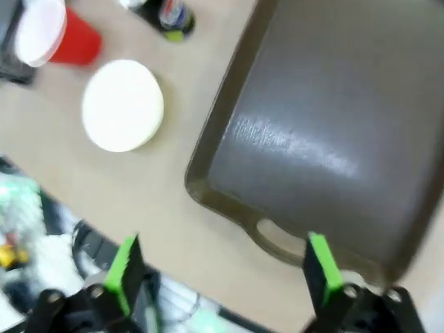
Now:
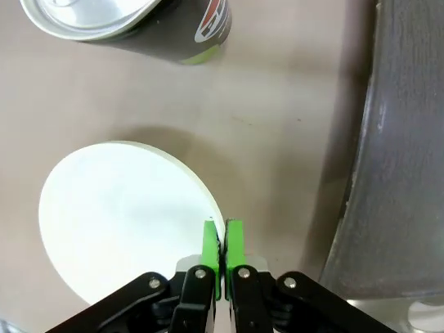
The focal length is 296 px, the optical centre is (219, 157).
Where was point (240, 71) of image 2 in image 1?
[191, 50]
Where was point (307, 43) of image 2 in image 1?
[222, 42]
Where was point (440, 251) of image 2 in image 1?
[287, 179]
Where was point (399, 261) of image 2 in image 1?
[254, 173]
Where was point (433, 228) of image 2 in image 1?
[280, 157]
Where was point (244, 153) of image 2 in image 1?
[183, 85]
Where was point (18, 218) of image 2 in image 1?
[75, 100]
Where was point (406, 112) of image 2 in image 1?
[265, 79]
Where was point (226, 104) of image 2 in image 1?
[182, 62]
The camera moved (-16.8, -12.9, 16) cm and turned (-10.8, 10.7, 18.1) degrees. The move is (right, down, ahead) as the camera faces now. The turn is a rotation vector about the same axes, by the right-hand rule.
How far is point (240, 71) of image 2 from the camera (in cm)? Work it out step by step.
In image 1: (191, 50)
Lens distortion: too large to triangulate
Estimated depth: about 16.7 cm
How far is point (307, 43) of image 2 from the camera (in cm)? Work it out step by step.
In image 1: (222, 42)
Lens distortion: too large to triangulate
Estimated depth: about 15.9 cm
